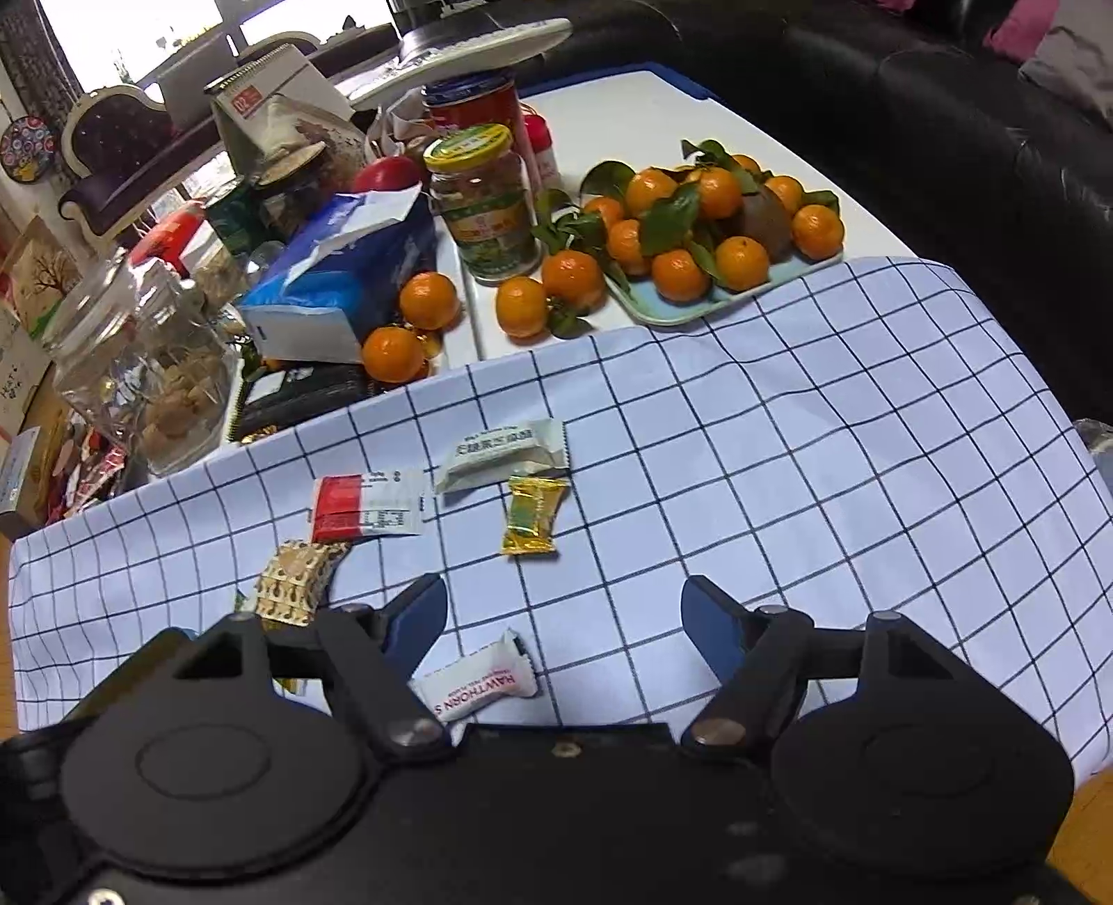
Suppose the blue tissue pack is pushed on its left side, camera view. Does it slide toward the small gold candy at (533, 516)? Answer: yes
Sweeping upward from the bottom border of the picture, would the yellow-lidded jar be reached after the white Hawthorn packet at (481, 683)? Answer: yes
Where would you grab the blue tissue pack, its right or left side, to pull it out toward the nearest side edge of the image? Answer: left
